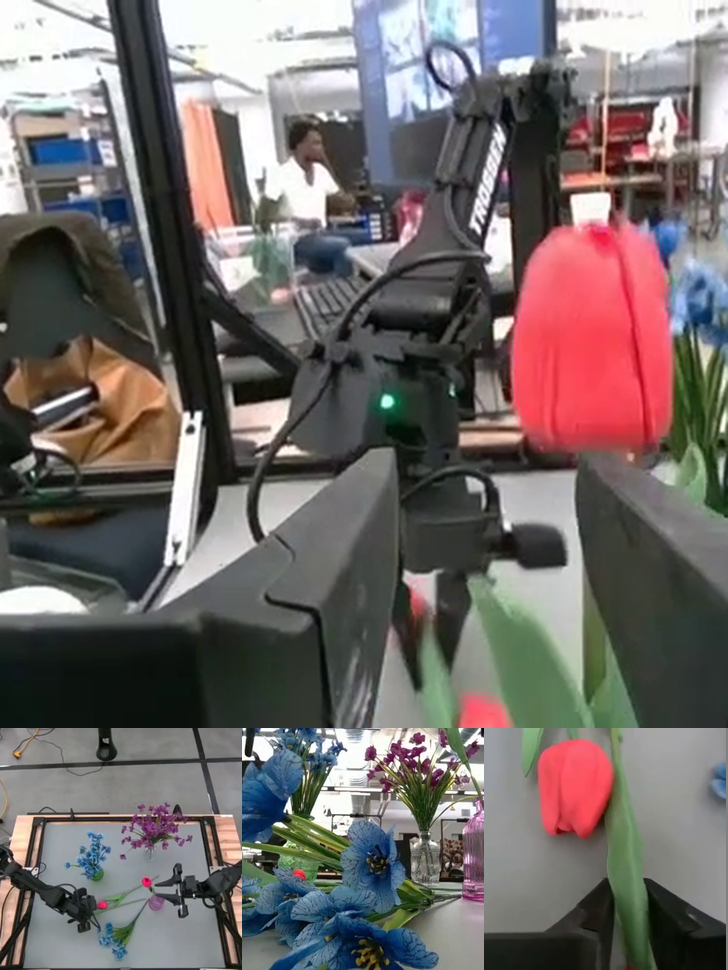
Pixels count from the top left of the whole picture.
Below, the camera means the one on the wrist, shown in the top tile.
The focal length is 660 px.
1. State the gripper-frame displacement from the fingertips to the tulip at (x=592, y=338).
20 mm to the right / 19 mm up / 18 mm forward
